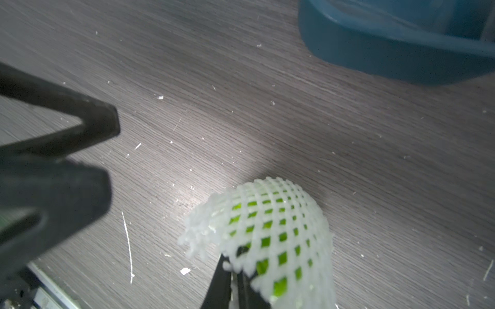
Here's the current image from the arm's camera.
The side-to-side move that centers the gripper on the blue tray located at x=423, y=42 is 0.088 m right.
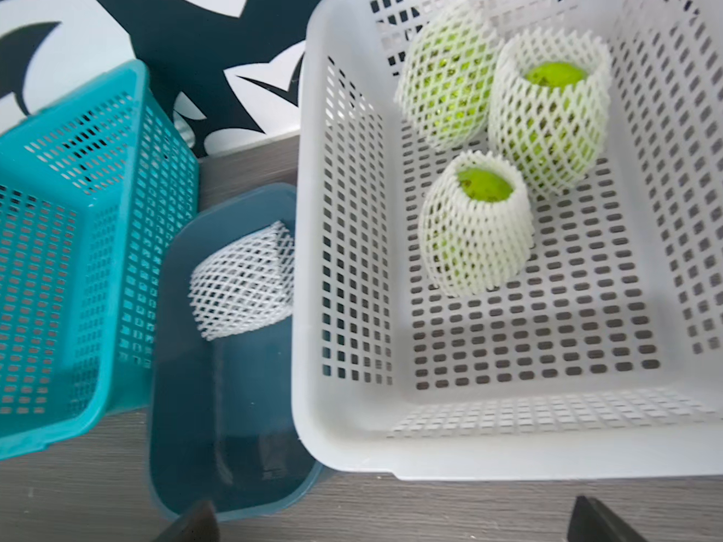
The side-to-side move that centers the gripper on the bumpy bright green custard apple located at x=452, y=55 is 0.034 m right.
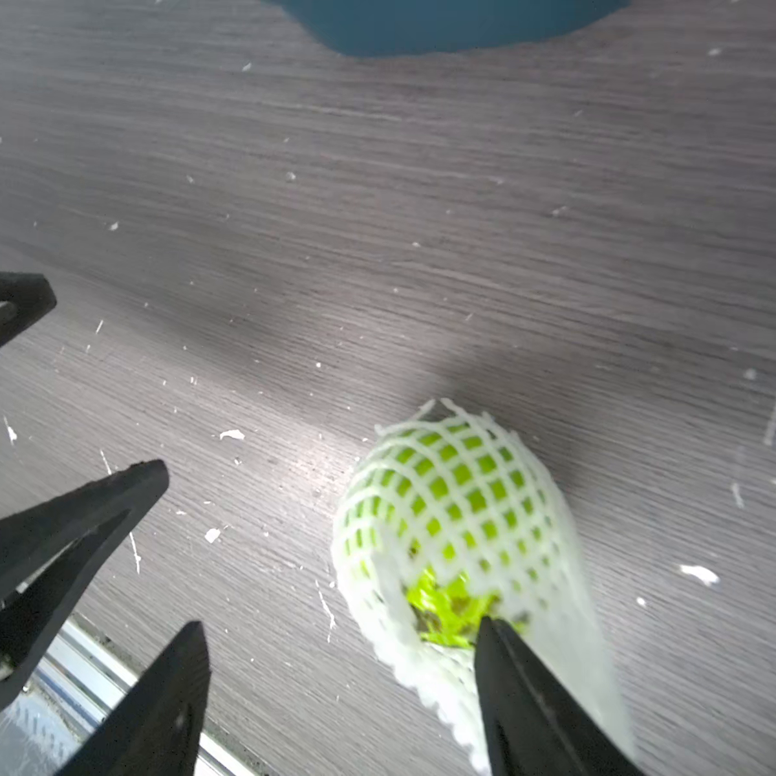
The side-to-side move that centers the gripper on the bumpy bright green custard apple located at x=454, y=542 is 0.030 m right.
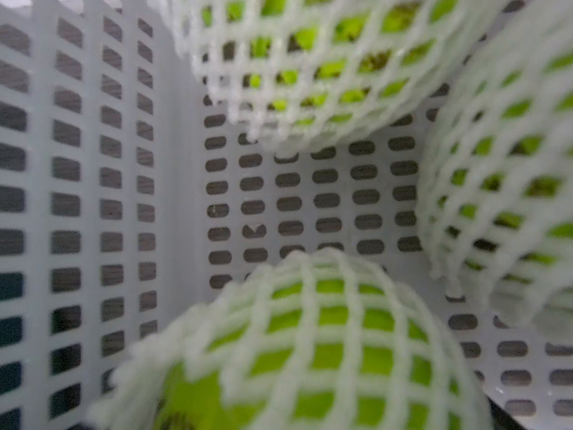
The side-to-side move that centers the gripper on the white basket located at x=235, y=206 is 0.029 m left.
